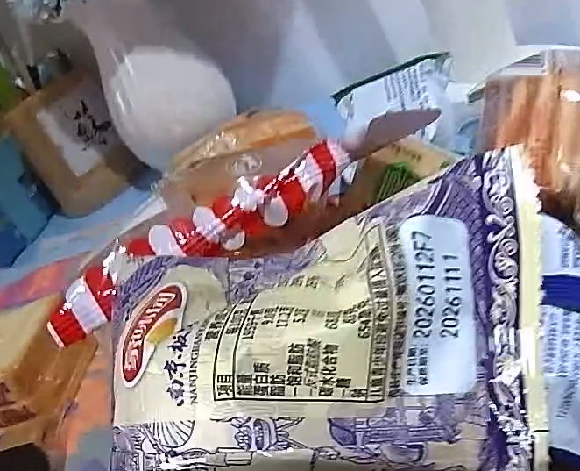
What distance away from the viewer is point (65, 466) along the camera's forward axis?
0.19 m

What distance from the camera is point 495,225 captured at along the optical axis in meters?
0.10

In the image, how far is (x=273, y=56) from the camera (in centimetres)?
42.5

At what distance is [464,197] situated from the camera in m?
0.10

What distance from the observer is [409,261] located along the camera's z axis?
104 millimetres

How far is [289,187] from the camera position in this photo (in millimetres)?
166

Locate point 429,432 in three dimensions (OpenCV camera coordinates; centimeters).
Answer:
(2.5, 3.4, 8.8)

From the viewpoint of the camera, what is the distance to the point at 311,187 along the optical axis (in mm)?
168

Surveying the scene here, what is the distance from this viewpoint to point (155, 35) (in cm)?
36.5

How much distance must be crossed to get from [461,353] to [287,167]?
92mm

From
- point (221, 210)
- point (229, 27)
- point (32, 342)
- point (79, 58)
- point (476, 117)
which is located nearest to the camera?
point (221, 210)

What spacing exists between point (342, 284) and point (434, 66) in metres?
0.16

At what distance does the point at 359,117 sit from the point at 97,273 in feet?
0.45

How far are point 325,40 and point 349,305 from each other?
1.132 feet

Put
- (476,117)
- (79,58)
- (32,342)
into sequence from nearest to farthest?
(476,117), (32,342), (79,58)

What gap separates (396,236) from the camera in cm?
10.9

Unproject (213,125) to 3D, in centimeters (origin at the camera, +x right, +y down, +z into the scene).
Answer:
(-5.6, -8.2, 39.3)

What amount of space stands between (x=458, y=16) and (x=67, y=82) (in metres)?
0.32

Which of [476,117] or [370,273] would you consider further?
[476,117]

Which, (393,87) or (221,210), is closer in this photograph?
(221,210)

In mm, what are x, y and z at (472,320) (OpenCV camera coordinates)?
(34, 15, 95)

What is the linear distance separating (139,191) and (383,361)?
0.39 metres

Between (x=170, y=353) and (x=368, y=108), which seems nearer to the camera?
(x=170, y=353)
